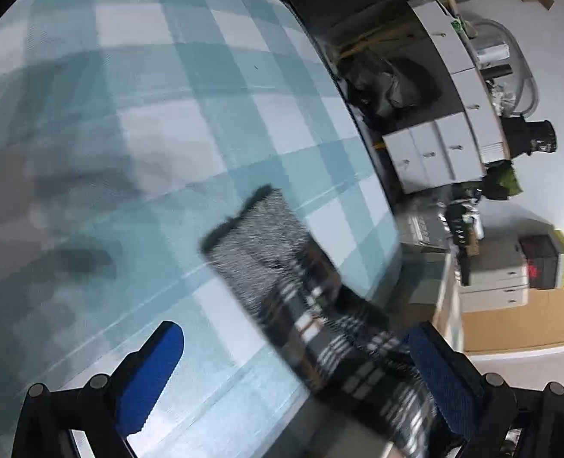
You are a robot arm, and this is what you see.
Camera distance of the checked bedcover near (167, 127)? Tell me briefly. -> About 0.158 m.
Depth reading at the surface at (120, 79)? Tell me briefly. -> It's about 0.135 m away.
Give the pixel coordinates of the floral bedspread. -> I can't tell, because I don't see any floral bedspread.
